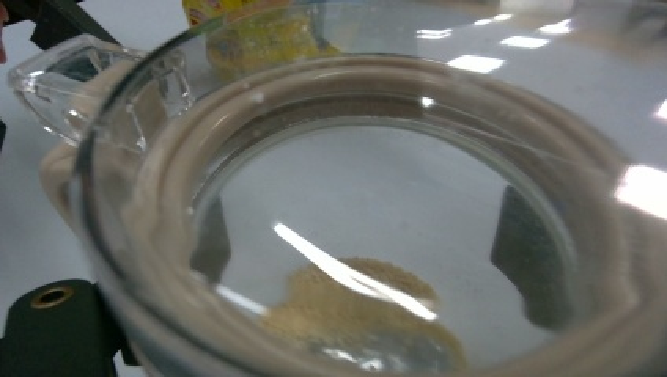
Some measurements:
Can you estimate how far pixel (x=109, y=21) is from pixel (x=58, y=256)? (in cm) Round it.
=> 29 centimeters
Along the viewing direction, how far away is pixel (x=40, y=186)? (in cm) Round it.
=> 20 centimeters
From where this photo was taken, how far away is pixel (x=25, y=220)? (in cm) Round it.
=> 19 centimeters
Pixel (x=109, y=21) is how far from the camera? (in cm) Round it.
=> 35 centimeters
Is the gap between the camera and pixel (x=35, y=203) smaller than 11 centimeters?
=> No
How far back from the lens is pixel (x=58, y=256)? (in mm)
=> 170 millimeters
